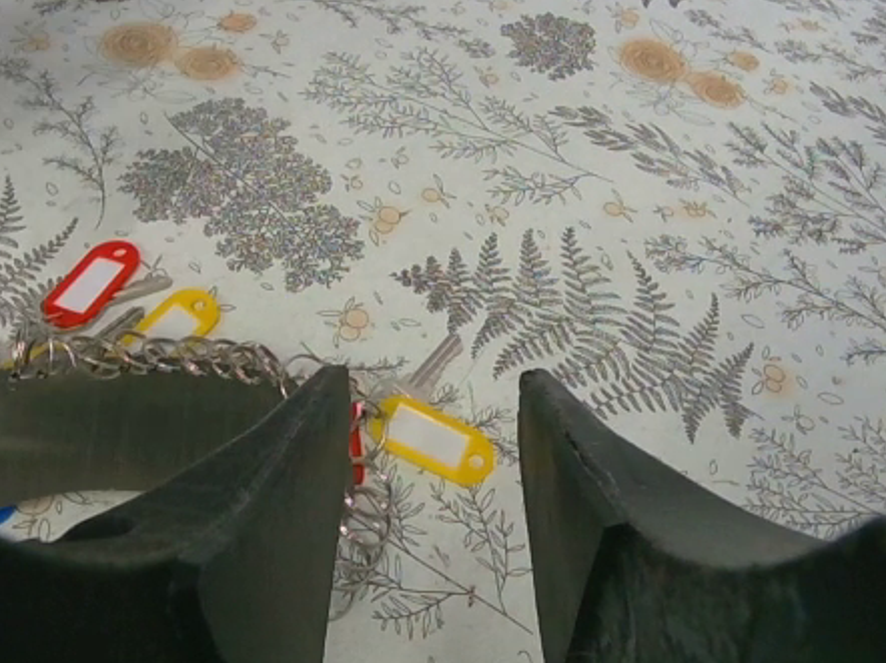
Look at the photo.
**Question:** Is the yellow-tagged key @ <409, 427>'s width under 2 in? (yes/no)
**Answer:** yes

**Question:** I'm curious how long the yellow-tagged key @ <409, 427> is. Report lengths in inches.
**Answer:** about 1.8 in

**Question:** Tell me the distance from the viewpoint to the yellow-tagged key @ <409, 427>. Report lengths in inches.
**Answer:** about 11.7 in

